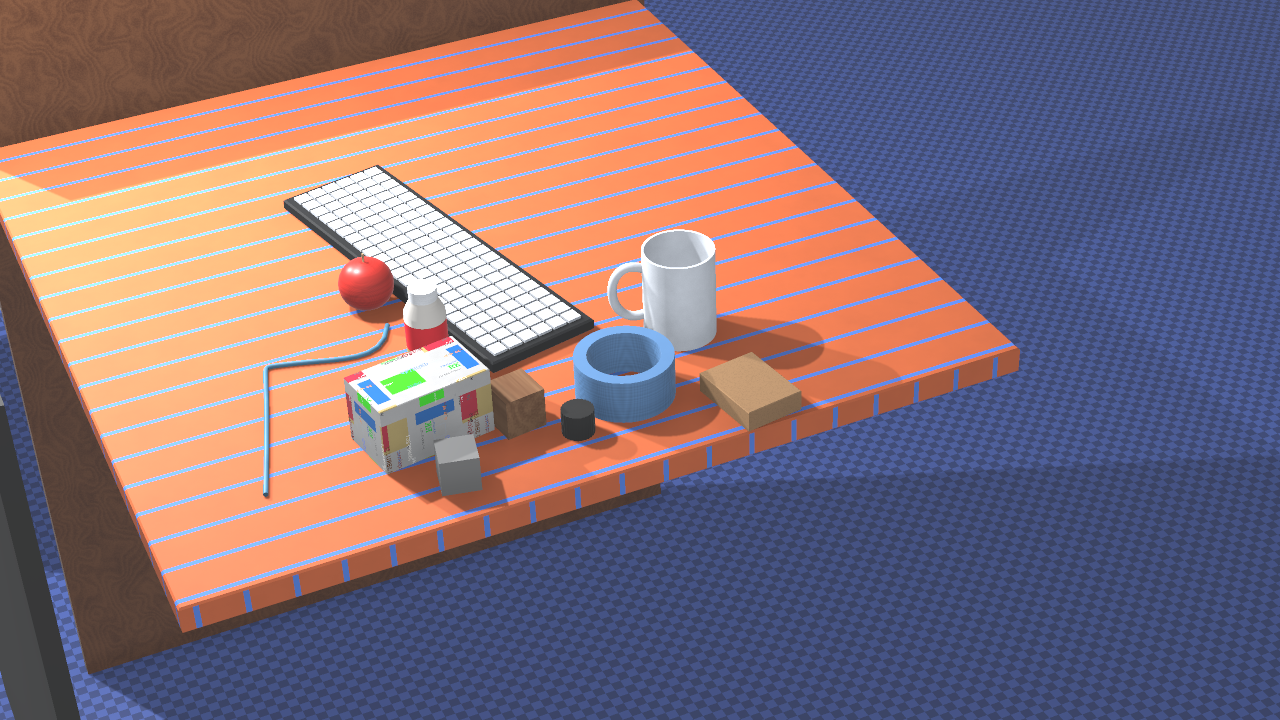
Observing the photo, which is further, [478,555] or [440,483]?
[478,555]

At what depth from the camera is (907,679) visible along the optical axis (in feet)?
10.298

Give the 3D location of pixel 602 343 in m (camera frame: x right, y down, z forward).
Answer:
(-0.038, -0.017, 2.259)

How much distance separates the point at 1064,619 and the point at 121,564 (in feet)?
4.468

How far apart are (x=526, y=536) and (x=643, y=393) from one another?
126.6cm

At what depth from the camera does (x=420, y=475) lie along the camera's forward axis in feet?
7.067

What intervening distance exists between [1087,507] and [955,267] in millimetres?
713

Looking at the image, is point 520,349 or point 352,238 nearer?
point 520,349

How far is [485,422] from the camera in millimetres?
2198

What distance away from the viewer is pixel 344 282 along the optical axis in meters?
2.368

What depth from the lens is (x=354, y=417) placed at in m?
2.178

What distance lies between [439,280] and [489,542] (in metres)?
1.058

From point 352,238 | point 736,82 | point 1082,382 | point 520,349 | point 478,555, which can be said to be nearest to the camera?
point 520,349

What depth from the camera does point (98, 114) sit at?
2.757 m

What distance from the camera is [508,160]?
265.7cm

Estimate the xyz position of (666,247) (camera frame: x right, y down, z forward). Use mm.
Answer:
(28, -118, 2326)

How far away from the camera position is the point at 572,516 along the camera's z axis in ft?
11.315
